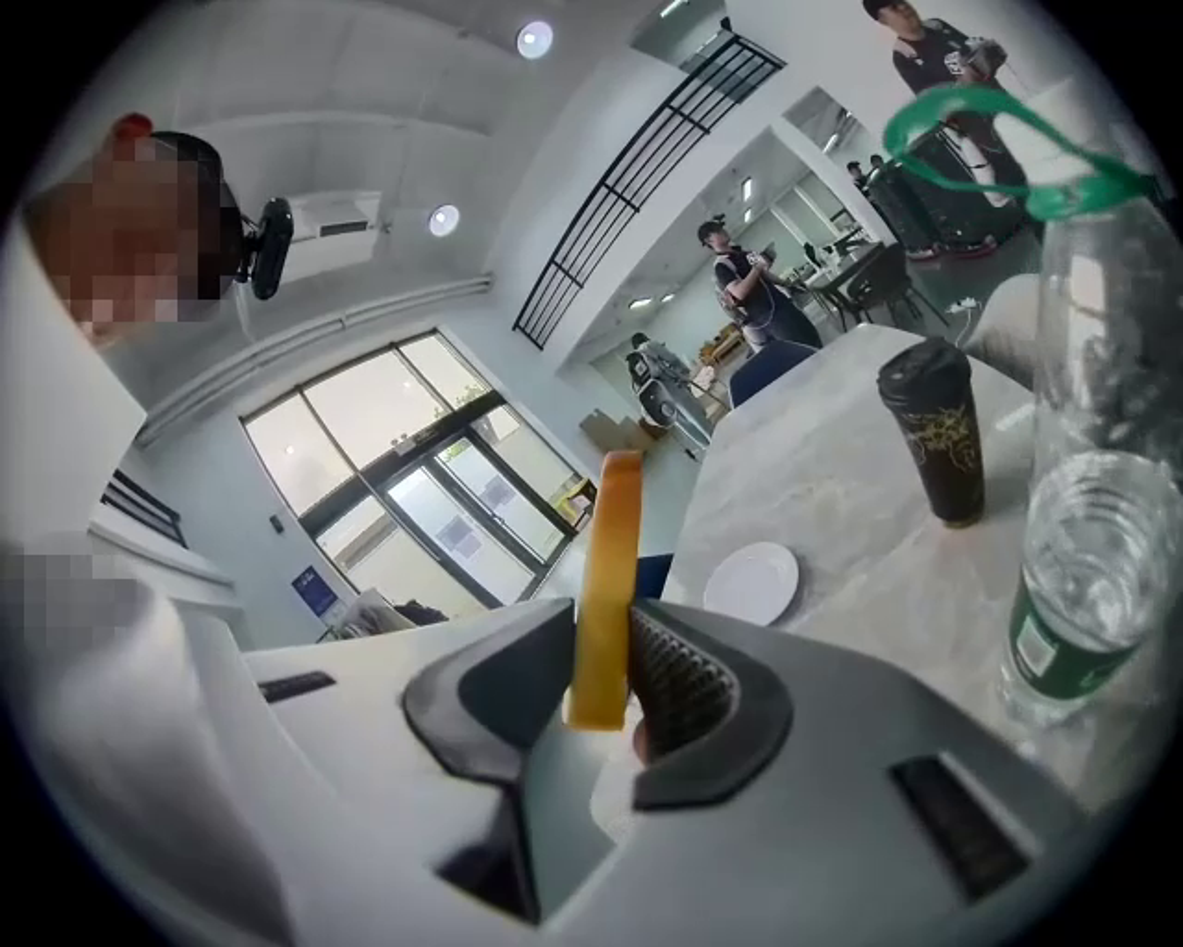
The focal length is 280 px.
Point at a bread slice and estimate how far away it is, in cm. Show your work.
Position in the image: (609, 539)
Edge pixels: (580, 586), (635, 594)
Span in pixels = √((635 − 580)² + (594 − 586)²) = 56 px
True span ≈ 2.2 cm
Distance = focal length × true span / span in pixels = 280 × 2.2 / 56 = 11.0 cm
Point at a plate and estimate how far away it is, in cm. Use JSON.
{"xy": [753, 583], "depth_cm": 36.8}
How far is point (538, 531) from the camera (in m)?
4.13
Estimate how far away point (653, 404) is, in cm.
256.2
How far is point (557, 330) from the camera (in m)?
4.92
